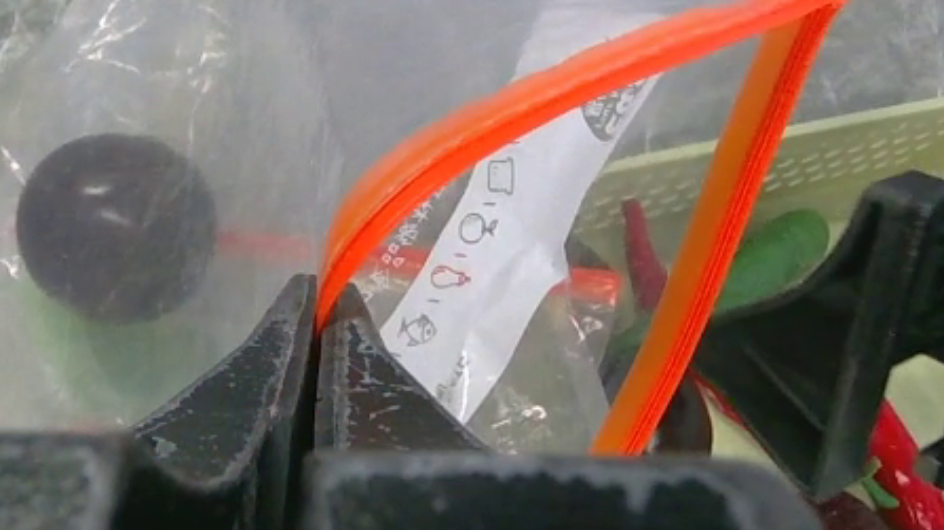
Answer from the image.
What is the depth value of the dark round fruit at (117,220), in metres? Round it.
around 0.35 m
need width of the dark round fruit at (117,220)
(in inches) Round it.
around 3 in
